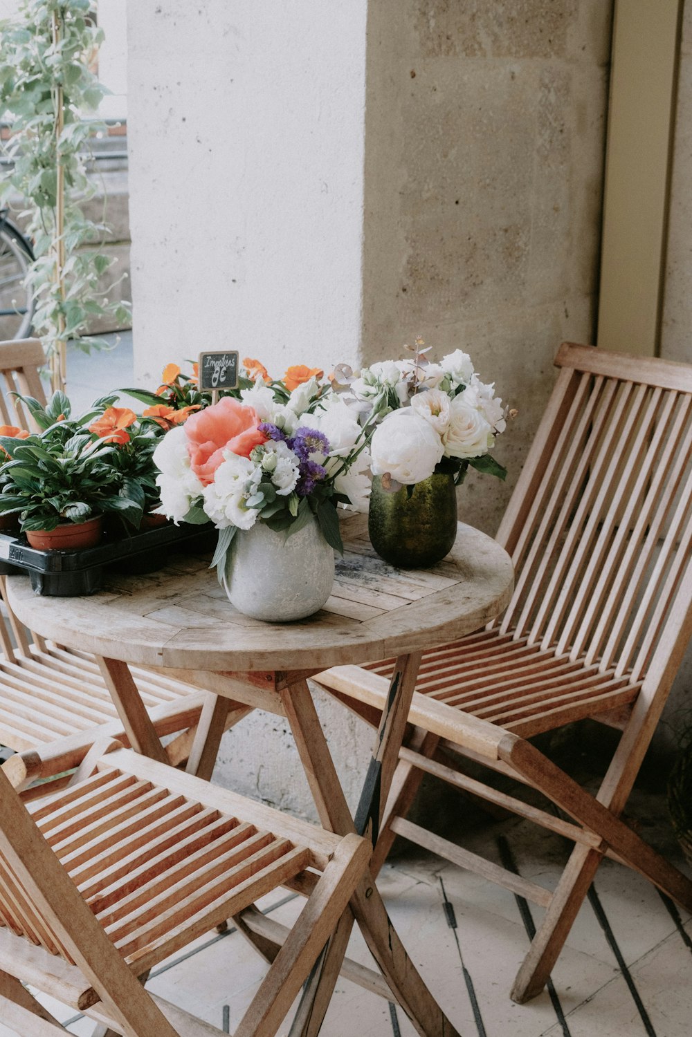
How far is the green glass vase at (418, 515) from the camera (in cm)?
194.0
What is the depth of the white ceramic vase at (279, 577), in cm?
170.4
